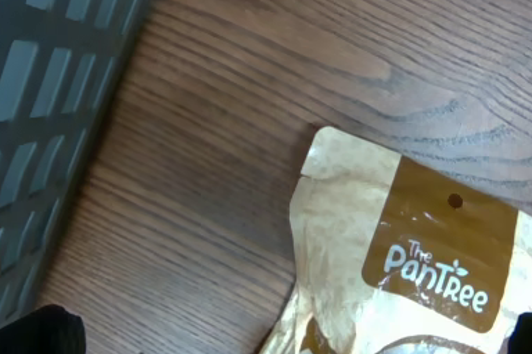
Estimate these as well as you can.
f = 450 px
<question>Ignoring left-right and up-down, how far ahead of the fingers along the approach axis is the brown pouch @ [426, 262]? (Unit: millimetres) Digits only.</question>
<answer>99</answer>
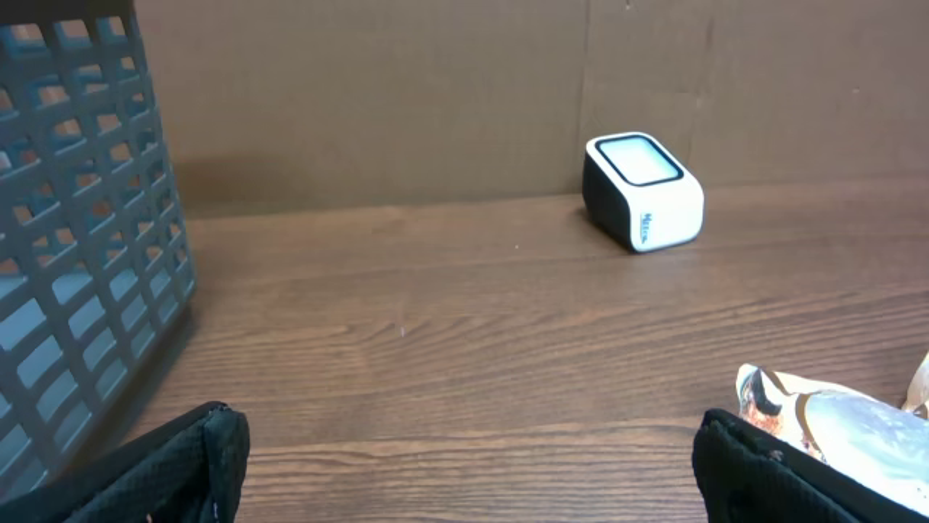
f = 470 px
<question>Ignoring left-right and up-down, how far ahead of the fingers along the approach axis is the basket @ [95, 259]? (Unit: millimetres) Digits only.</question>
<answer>168</answer>
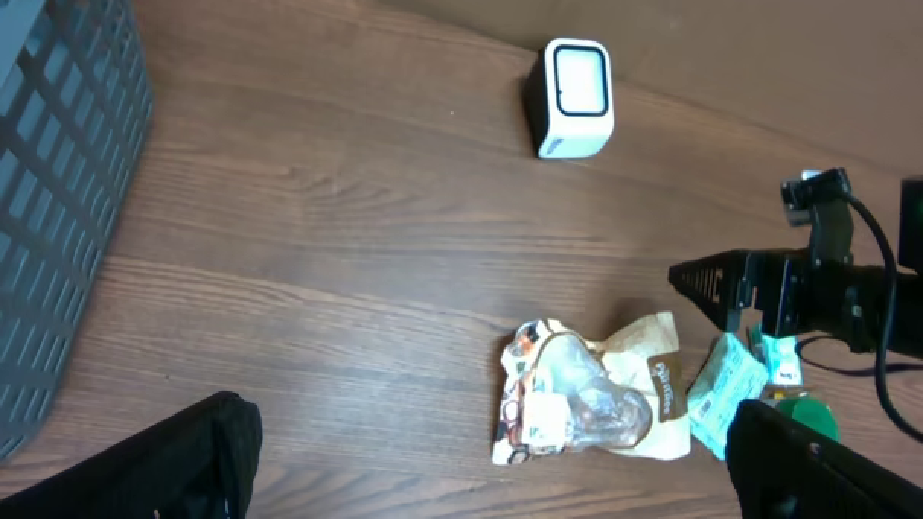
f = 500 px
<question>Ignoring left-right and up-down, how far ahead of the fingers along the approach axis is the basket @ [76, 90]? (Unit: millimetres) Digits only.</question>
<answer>239</answer>
